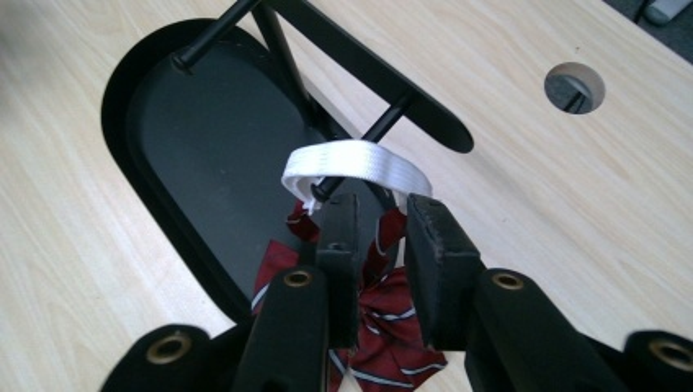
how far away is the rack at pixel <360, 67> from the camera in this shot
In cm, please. 11.6 centimeters
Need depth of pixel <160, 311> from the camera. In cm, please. 28.4 centimeters
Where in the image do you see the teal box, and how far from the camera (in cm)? not in frame
